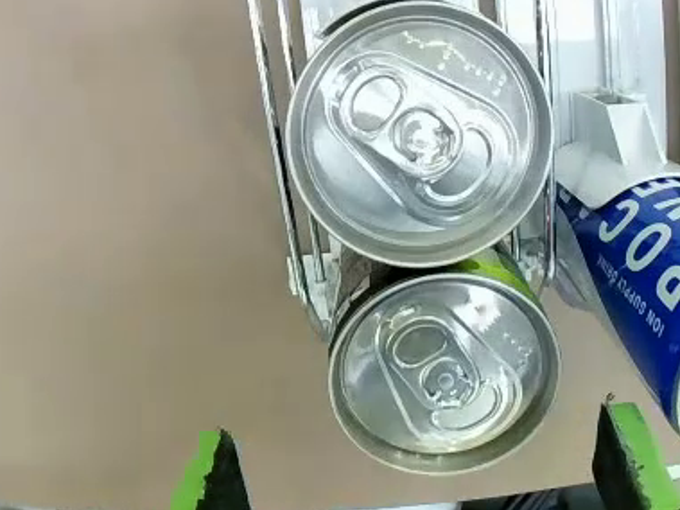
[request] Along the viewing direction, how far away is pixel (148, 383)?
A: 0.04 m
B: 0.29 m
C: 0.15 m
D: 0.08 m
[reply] B
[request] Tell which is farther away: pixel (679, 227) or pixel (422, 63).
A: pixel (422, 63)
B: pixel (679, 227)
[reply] B
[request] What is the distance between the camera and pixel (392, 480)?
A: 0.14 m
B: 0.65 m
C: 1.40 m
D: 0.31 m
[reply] D
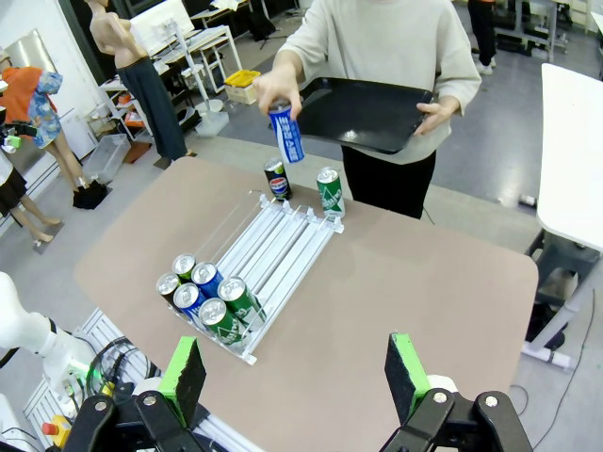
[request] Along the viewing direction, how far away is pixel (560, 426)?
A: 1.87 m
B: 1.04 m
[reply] B
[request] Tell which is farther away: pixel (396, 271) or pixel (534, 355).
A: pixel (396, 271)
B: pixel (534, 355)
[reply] B
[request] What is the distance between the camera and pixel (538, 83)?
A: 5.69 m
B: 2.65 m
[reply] B
